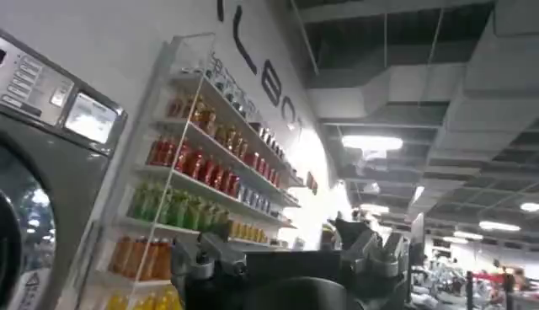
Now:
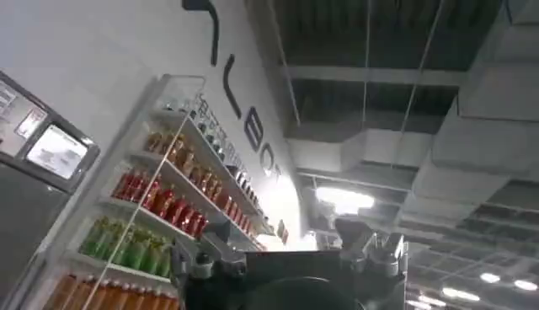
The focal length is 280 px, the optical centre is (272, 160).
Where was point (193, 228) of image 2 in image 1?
[225, 186]
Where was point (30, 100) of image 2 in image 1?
[56, 70]
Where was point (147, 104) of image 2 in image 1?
[163, 70]
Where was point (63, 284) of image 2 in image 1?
[120, 244]
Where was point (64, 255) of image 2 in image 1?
[116, 220]
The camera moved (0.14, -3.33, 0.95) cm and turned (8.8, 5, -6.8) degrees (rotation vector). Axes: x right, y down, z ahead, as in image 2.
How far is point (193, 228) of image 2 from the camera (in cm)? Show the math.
Match in image 1: (225, 186)
Lens distortion: small
Without the rotation = (225, 186) rotated by (-8.8, -5, 6.8) degrees = (192, 224)
Disparity in y = 224 - 228 = -4 px, too small to triangulate
Depth by eye: about 215.8 cm
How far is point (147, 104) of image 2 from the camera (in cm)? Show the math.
Match in image 1: (163, 70)
Lens distortion: small
Without the rotation = (163, 70) rotated by (-8.8, -5, 6.8) degrees = (148, 100)
Disparity in y = 100 - 104 = -4 px, too small to triangulate
Depth by eye: about 182.1 cm
